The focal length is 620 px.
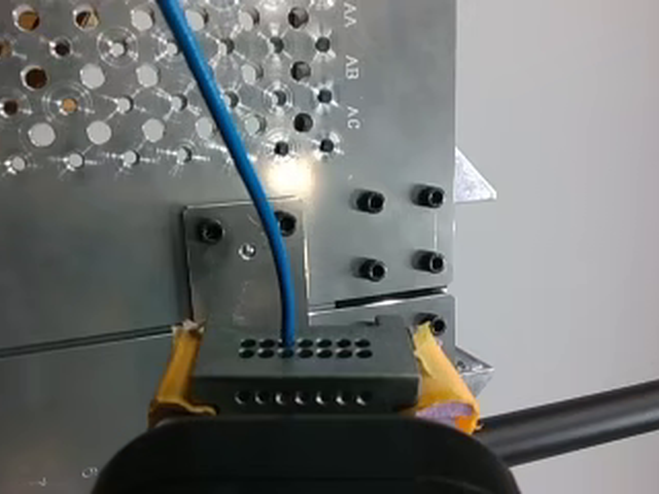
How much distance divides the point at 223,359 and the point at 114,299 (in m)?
0.143

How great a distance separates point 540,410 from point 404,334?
288mm

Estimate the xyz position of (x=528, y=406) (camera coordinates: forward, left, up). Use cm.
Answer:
(37.6, -11.8, -9.5)

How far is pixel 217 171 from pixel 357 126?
0.063 metres

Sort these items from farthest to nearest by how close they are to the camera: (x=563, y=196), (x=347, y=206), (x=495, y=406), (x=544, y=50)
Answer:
1. (x=495, y=406)
2. (x=563, y=196)
3. (x=544, y=50)
4. (x=347, y=206)

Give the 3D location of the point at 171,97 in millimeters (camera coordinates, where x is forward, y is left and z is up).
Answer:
(236, 60, 57)

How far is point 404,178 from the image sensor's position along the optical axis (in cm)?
27.8

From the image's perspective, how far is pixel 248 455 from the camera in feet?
0.260

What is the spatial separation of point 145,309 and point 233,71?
101 mm

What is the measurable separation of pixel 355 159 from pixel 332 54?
0.044m

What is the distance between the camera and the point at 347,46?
0.847 feet

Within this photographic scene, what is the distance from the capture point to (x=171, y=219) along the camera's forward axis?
243 mm

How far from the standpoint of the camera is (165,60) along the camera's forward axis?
23.3 centimetres

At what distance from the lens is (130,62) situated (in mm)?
229

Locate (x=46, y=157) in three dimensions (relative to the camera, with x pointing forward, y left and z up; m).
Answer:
(0.223, 0.104, 0.033)

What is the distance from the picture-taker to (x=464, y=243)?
323 mm

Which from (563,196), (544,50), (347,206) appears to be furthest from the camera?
(563,196)

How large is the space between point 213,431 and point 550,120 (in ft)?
0.962

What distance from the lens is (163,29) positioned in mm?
231

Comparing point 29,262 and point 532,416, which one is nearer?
point 29,262

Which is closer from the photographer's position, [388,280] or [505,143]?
[388,280]

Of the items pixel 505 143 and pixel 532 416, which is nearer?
pixel 505 143

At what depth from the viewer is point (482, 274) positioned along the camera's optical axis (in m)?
0.334
